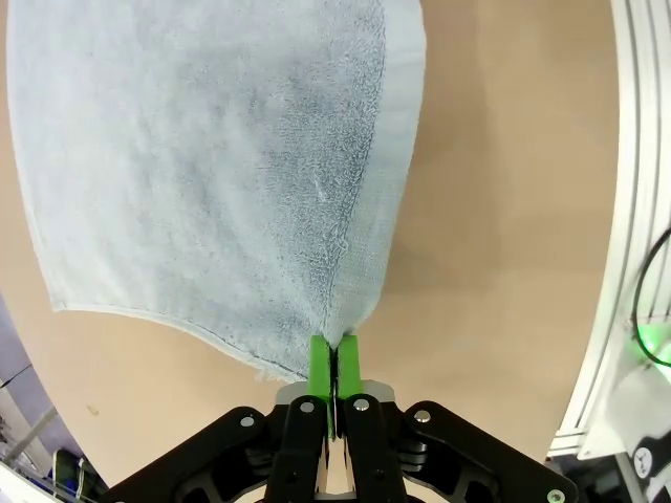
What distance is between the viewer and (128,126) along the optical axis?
8.42 inches

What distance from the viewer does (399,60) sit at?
0.535 ft

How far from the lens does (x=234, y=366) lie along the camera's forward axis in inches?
11.25

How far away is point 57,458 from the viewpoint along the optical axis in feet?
7.071

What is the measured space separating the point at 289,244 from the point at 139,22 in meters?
0.177

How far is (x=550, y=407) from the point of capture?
250 mm

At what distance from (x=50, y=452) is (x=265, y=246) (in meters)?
3.837

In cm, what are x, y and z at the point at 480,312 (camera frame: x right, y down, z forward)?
(9.4, 3.5, 23.1)

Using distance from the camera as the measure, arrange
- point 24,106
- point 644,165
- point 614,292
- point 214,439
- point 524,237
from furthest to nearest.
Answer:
point 614,292
point 644,165
point 24,106
point 524,237
point 214,439

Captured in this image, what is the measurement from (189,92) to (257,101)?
1.79 inches

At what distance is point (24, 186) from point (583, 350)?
483mm

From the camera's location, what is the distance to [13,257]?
30.3 centimetres

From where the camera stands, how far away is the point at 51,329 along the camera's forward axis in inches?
12.96

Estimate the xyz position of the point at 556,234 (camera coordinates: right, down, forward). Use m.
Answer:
(0.133, -0.015, 0.202)

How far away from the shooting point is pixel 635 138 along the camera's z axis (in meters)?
0.279

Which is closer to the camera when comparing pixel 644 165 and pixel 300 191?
pixel 300 191

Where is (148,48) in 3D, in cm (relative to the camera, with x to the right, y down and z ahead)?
(-11.5, -13.0, 19.0)

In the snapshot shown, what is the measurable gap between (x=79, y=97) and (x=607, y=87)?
34.9 cm

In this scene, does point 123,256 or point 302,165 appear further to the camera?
point 123,256

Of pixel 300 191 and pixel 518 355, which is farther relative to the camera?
pixel 518 355

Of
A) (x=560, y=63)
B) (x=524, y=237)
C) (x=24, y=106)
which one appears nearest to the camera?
(x=560, y=63)

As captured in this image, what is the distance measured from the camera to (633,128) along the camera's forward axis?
0.276 m
